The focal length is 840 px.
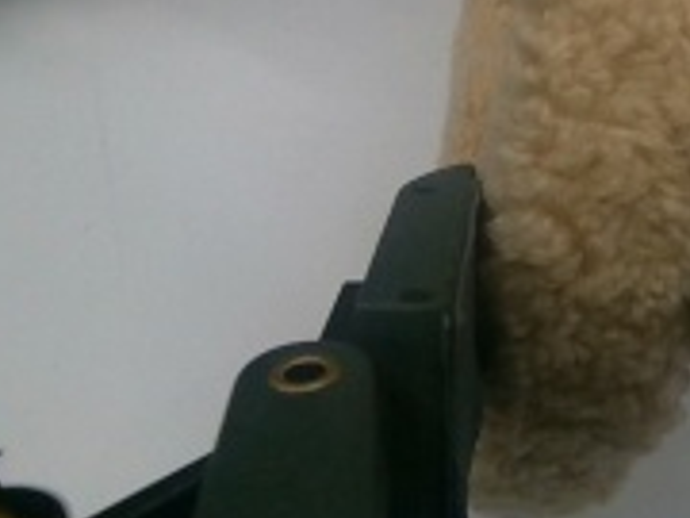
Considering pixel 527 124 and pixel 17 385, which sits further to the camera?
pixel 17 385

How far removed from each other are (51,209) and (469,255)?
197 mm

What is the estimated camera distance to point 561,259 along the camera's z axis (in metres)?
0.088

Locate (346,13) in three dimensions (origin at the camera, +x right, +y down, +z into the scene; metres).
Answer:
(0.001, -0.086, 0.292)

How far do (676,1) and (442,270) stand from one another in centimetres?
3.9

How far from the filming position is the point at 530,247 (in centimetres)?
8.9

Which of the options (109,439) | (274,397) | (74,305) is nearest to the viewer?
(274,397)

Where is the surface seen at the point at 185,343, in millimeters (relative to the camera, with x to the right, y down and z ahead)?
(-37, 20, 218)

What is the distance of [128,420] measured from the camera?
208mm

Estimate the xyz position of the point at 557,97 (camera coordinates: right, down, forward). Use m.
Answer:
(0.023, -0.017, 0.086)

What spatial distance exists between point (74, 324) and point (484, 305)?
0.520 ft

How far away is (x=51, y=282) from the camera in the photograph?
0.787ft

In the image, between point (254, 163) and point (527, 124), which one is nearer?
point (527, 124)

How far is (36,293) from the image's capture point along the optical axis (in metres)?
0.238

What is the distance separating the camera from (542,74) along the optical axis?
0.086m

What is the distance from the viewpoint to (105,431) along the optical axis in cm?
20.8

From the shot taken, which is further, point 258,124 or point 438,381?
point 258,124

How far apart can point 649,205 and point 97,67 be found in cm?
24.7

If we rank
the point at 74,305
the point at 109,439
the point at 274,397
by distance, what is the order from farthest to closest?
the point at 74,305, the point at 109,439, the point at 274,397

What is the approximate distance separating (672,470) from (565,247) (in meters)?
0.102

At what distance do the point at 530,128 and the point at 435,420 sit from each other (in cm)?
3.3

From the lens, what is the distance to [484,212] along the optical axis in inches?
3.70

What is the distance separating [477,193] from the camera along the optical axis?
0.312 ft
